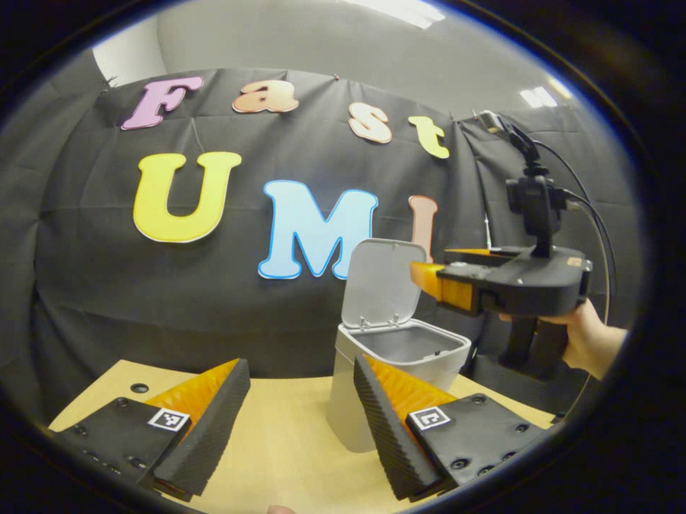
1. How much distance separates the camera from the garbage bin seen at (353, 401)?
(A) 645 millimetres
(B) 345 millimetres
B
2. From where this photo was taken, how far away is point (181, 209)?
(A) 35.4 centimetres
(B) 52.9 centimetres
B
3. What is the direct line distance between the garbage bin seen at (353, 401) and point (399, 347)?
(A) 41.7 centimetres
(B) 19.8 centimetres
B
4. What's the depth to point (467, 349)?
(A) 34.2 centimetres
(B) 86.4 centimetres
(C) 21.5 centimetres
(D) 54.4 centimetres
A
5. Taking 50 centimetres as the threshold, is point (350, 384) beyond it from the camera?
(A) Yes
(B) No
B
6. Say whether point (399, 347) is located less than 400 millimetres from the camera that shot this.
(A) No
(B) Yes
A
